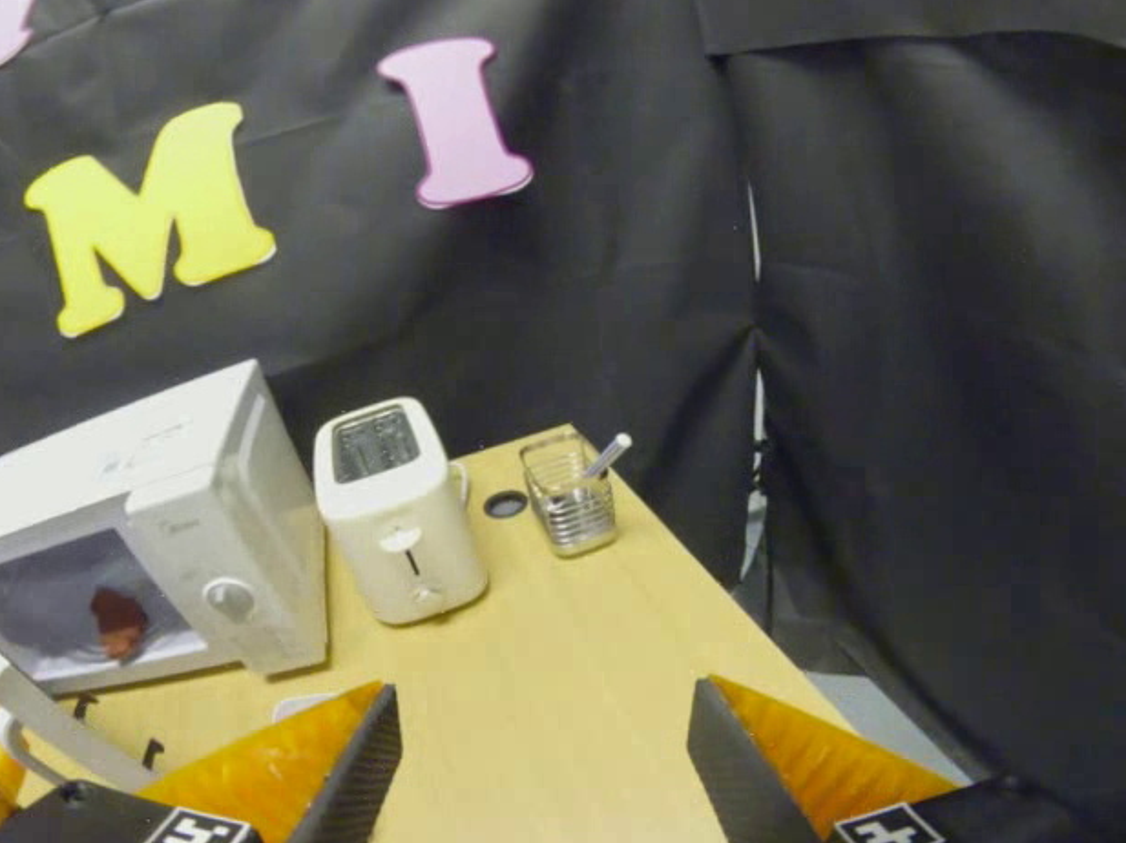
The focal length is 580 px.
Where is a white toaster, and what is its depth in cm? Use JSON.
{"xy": [389, 486], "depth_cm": 48.6}
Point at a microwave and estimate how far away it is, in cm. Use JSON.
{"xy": [121, 568], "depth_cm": 61.8}
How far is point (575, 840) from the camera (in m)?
0.320
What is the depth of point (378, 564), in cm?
49.8
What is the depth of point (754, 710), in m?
0.115
